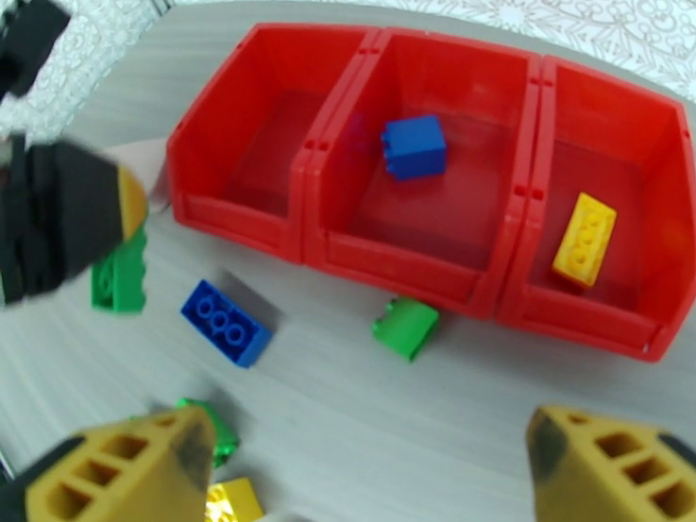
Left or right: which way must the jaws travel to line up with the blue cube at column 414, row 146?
right

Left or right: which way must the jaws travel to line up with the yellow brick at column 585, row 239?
right

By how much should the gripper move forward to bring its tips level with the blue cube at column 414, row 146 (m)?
0.210

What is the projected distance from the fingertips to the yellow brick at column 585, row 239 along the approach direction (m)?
0.158

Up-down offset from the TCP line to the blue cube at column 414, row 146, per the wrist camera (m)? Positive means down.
-0.017

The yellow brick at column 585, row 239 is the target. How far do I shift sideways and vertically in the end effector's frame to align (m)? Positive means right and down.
0.143, 0.028

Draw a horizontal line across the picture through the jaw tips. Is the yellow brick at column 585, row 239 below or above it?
above

